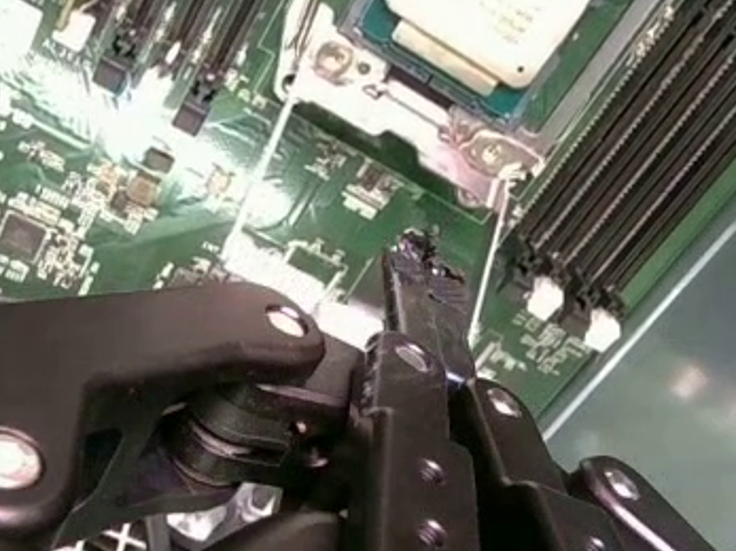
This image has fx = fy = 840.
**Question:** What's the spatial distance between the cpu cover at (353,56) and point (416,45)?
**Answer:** around 16 mm

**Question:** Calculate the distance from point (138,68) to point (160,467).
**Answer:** around 121 mm

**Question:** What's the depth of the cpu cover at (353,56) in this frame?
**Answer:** around 209 mm

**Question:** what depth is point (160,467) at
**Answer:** around 106 mm

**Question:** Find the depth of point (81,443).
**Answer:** around 75 mm

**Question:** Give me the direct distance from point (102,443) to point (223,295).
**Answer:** around 28 mm

